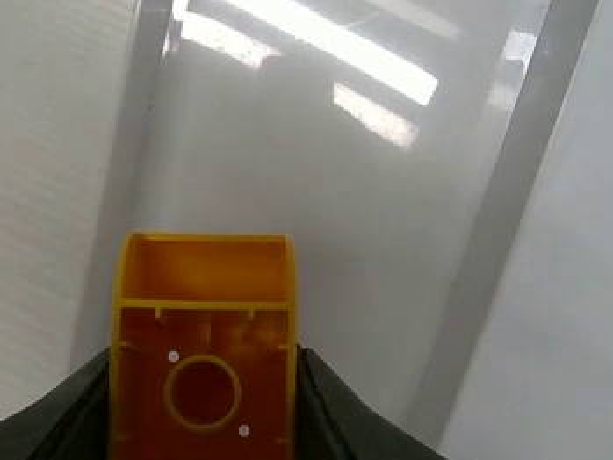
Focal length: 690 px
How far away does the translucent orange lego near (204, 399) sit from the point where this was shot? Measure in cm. Roughly 12.9 centimeters.
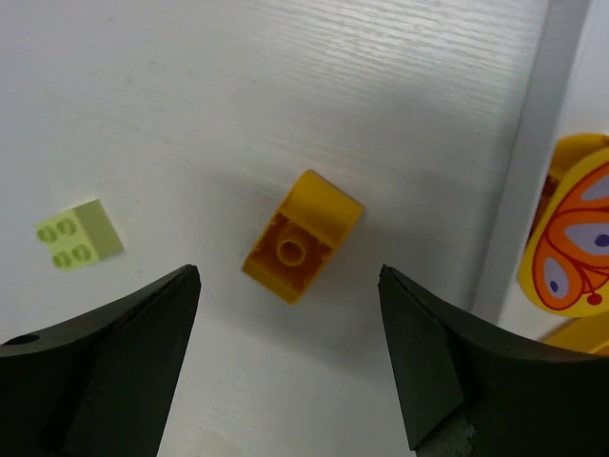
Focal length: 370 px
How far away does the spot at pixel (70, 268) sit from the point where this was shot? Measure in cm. Roughly 21.2 centimeters.
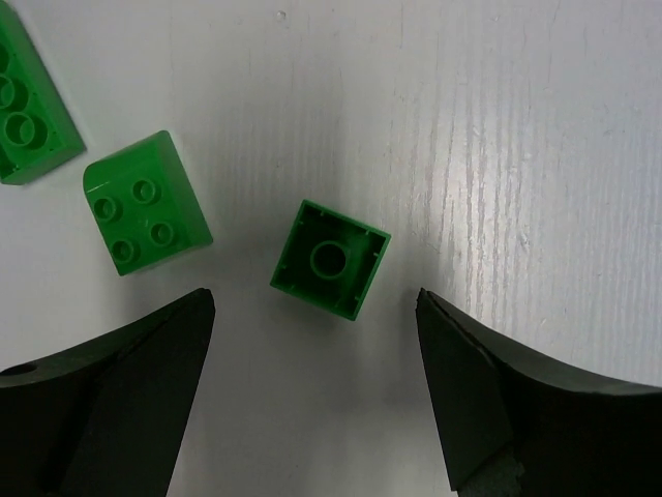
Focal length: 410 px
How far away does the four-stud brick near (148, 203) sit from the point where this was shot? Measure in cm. Roughly 14.0 centimeters.
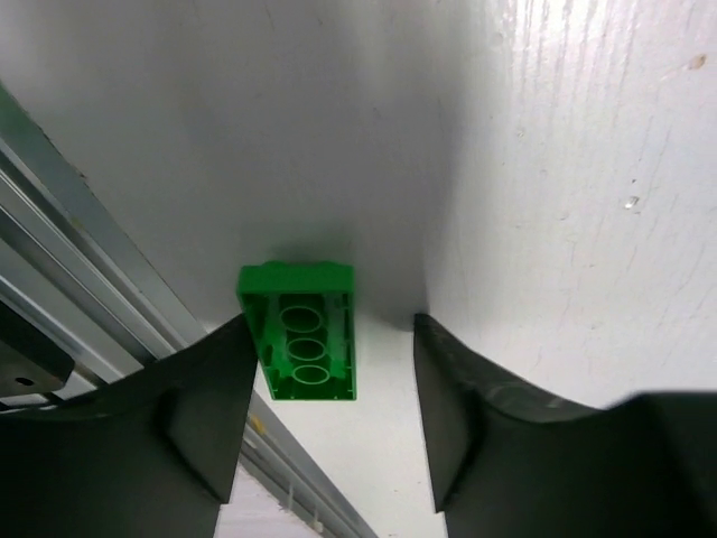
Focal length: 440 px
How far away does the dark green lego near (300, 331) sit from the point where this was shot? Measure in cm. Roughly 13.0 centimeters.
